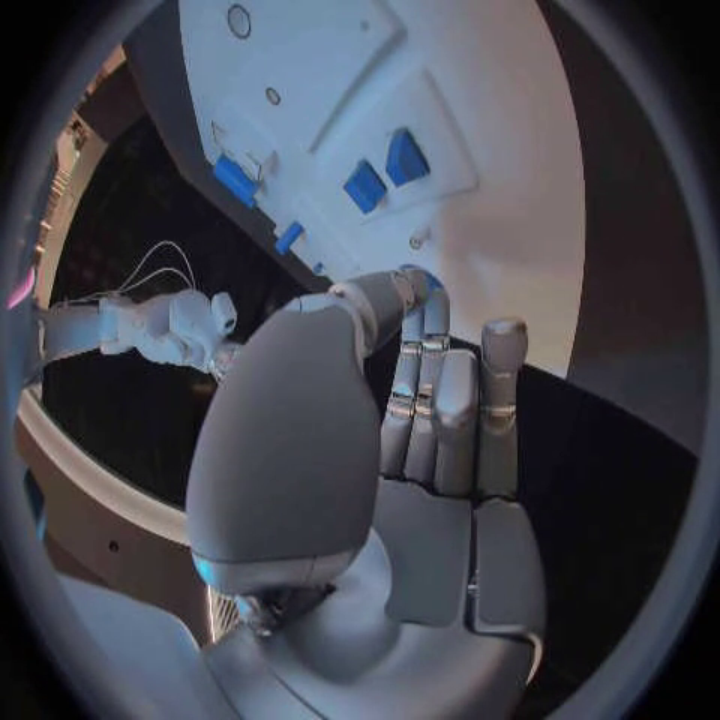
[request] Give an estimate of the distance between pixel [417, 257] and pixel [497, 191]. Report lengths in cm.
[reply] 9.5 centimetres
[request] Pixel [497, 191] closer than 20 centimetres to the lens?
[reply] yes
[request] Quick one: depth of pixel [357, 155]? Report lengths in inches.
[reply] 4.1 inches
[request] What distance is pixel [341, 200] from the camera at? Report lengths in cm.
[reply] 15.6 centimetres
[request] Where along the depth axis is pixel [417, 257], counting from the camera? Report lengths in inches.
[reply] 6.6 inches
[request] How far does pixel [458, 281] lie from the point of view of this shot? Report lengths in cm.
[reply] 15.8 centimetres
